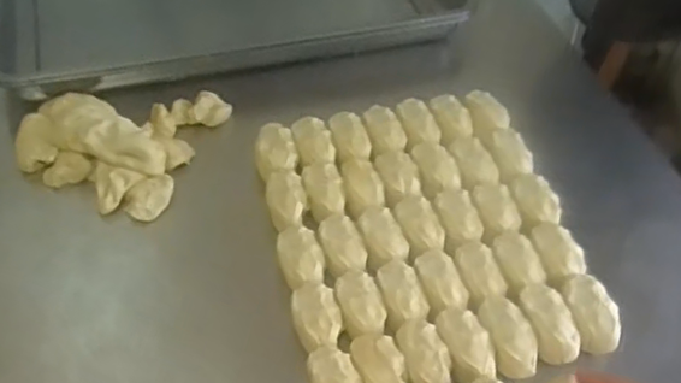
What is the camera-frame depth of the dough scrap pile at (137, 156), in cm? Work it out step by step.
Edges: (22, 120), (228, 118)
True size parallel to the image plane ≈ 24.0 cm
Size in pixels = √((228 - 22)² + (120 - 118)²) = 206 px
Focal length ≈ 720 px
Depth = focal length × true size / size in pixels = 720 × 24.0 / 206 = 83.9 cm
